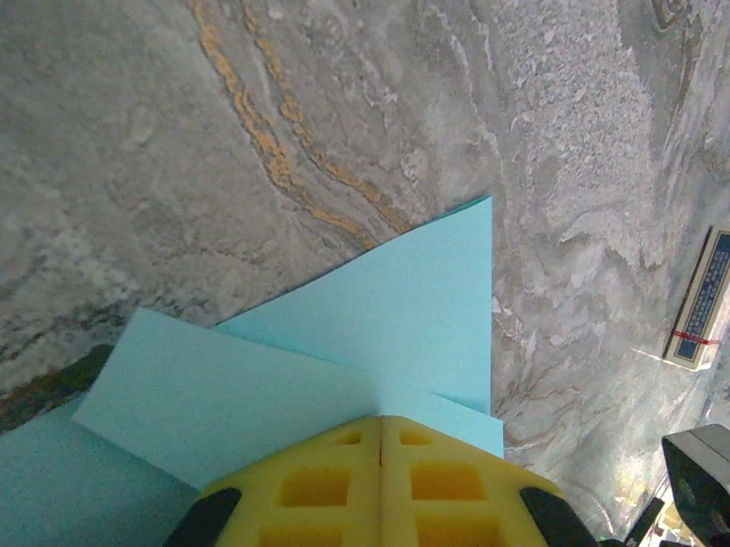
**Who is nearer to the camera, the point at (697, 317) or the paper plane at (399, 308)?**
the paper plane at (399, 308)

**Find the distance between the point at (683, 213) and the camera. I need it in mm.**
219 mm

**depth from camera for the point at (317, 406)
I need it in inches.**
2.9 in

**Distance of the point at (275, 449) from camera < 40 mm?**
no

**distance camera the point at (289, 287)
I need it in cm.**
6.9 cm

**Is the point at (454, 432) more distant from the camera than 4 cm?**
yes

